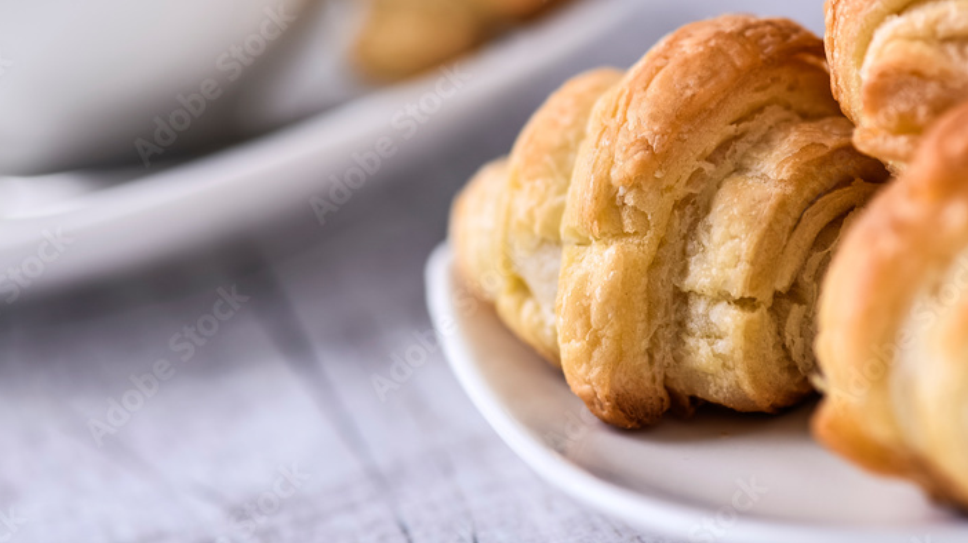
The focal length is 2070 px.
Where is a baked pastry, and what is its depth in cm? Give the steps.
Position in the image: (670, 222)
Edge pixels: (546, 354), (823, 65)
Apparent span = sqrt((823 - 546)**2 + (354 - 65)**2) = 400 px
True span ~ 5.8 cm
Distance = focal length * true span / apparent span = 2070 * 5.8 / 400 = 30.0 cm
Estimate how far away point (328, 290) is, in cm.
39.1
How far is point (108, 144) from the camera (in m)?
0.43
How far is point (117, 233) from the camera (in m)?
0.37
